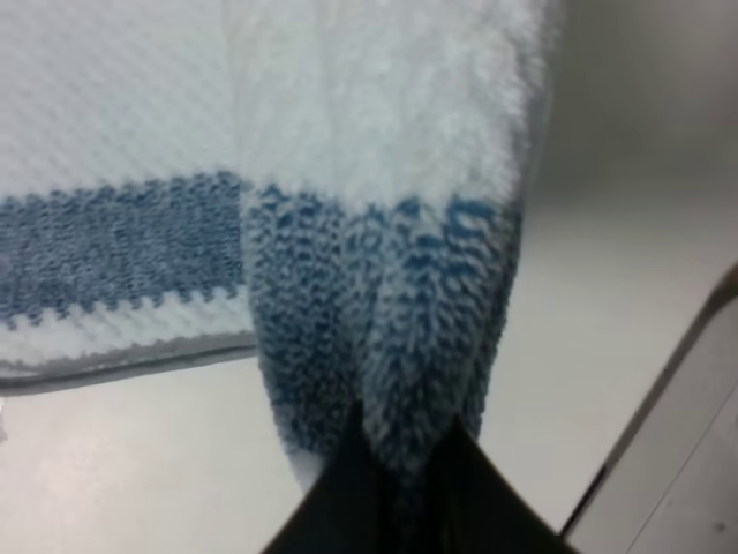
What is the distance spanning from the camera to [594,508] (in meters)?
0.28

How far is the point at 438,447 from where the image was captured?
0.335 feet

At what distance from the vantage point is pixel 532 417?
0.851ft

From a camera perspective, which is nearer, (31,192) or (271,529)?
(271,529)

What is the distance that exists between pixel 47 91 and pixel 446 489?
0.20 meters

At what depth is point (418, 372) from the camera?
11.0 centimetres

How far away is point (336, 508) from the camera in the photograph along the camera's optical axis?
8.8 cm

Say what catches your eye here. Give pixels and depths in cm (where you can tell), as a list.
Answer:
- towel [381, 173]
- tabletop [600, 300]: 25.5 cm

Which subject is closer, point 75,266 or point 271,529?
point 271,529

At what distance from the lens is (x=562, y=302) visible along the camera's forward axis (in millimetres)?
255

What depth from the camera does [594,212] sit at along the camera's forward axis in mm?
251

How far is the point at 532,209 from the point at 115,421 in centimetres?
16.8

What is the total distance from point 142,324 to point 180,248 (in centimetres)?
2.9

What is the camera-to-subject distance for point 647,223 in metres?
0.25

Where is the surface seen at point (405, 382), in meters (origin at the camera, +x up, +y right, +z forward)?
(-0.016, 0.005, 0.109)

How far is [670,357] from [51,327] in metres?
0.22

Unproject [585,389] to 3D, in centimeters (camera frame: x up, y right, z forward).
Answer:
(-4.0, 7.8, 25.9)
